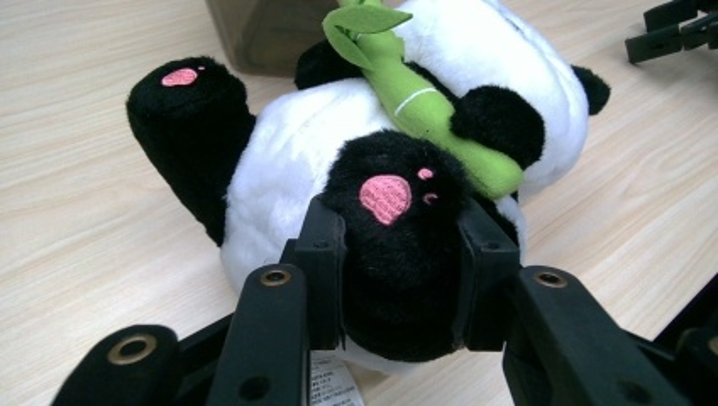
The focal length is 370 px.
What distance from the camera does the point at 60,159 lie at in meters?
0.252

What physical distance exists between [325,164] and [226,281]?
124 millimetres

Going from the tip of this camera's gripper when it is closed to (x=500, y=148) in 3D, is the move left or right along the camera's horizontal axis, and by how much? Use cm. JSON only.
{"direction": "right", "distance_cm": 3.5}

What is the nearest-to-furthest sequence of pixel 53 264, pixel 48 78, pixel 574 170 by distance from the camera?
1. pixel 53 264
2. pixel 574 170
3. pixel 48 78

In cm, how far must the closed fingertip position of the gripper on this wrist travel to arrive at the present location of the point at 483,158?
3.7

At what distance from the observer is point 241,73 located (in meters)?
0.319

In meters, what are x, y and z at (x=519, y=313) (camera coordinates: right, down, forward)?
(0.031, 0.021, 0.070)

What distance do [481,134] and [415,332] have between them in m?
0.065

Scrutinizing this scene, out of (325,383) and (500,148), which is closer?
(500,148)

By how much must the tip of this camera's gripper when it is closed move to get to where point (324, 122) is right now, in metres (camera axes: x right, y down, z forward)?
(-0.022, -0.036, 0.018)

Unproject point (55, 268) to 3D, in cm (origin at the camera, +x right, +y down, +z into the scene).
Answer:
(-17.2, 3.7, 20.6)

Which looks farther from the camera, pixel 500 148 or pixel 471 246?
pixel 500 148

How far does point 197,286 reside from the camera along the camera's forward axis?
8.02 inches

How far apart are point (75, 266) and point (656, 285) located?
33.9cm

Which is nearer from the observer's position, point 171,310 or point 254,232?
point 254,232

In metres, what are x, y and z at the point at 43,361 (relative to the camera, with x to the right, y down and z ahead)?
(-0.153, 0.077, 0.177)

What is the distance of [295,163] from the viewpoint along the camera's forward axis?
12.7cm

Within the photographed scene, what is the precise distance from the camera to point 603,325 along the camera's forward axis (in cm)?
5.7

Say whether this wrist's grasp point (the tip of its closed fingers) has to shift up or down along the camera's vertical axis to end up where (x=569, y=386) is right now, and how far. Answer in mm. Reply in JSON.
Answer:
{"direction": "down", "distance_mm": 18}

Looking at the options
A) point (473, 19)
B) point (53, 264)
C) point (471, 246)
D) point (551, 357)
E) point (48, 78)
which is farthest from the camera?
point (48, 78)

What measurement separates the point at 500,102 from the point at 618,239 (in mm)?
180

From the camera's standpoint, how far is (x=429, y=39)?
0.140 metres

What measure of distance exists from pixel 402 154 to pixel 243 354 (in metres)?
0.061

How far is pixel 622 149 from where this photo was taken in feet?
0.942

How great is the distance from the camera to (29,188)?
0.777 feet

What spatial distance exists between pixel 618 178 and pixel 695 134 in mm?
102

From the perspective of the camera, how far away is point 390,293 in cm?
8.4
